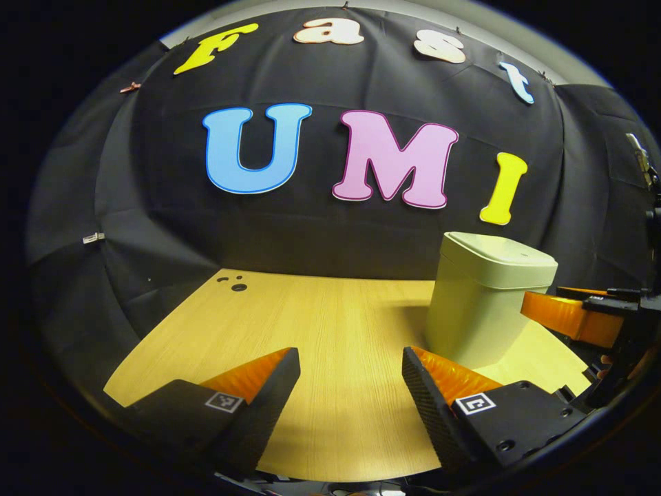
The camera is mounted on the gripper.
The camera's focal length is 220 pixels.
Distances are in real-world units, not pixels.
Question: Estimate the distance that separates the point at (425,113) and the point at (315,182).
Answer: ~42.1 cm

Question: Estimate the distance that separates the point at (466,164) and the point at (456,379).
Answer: ~67.6 cm

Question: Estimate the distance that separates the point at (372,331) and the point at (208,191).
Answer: ~68.2 cm

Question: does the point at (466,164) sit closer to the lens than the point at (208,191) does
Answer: yes

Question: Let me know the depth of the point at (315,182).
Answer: ~62.3 cm

